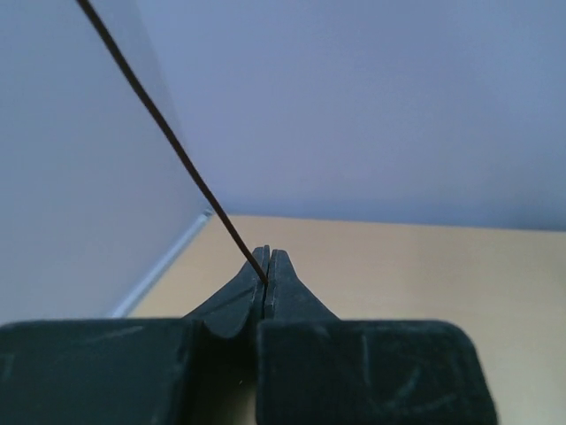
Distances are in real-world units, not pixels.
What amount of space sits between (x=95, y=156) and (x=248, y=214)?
13.51 inches

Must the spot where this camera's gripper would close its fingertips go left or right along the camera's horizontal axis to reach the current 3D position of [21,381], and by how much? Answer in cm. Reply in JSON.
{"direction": "left", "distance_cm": 1.8}

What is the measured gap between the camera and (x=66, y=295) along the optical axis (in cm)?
53.5

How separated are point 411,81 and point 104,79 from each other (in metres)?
0.496

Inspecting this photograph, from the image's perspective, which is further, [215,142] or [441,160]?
[215,142]

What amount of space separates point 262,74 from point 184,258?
0.370 metres

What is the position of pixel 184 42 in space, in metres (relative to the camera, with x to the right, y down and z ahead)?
(-0.183, -0.316, 0.623)

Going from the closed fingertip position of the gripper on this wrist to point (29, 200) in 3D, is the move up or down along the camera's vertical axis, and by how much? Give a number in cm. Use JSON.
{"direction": "up", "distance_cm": 3.9}

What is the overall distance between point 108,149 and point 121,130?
0.045 meters

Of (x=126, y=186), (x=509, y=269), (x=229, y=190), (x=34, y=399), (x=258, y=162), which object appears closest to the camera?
(x=34, y=399)

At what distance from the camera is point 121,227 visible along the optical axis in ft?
2.052

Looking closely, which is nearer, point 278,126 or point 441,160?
point 441,160

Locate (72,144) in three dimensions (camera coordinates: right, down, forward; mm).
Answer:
(-325, -111, 522)

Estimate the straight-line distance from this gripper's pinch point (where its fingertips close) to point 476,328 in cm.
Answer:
40.8

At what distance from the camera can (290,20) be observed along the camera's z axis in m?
0.543

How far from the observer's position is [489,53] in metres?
0.483

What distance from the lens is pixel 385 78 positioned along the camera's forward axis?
549mm

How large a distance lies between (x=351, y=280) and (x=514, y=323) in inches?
8.73

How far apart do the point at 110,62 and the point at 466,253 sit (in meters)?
0.663

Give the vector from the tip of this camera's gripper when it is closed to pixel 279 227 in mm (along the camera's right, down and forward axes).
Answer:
(-7, 5, 543)

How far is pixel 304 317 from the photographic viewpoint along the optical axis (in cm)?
7.7

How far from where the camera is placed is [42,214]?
19.26 inches

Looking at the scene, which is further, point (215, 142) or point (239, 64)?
point (215, 142)

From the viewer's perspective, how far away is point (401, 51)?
1.701ft

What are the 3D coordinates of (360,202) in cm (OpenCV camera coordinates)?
(15.2, -3.1, 70.5)

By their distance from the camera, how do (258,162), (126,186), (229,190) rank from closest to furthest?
(126,186) → (258,162) → (229,190)

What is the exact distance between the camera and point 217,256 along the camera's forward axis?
2.154 ft
